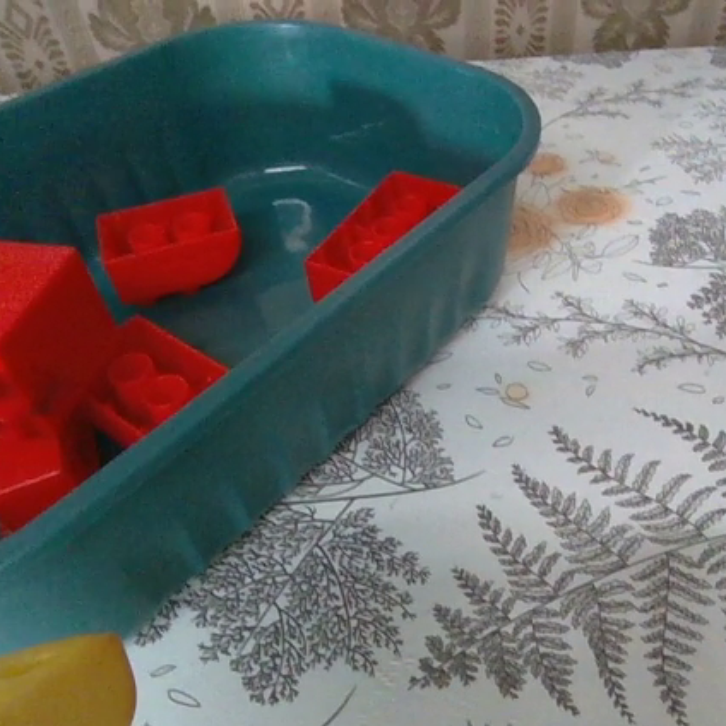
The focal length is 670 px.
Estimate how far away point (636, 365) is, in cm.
23.2
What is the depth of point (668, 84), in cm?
37.3
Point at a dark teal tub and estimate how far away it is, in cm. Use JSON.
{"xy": [291, 115], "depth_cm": 28.7}
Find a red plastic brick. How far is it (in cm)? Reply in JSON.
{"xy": [166, 247], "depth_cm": 23.8}
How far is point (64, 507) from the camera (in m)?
0.119
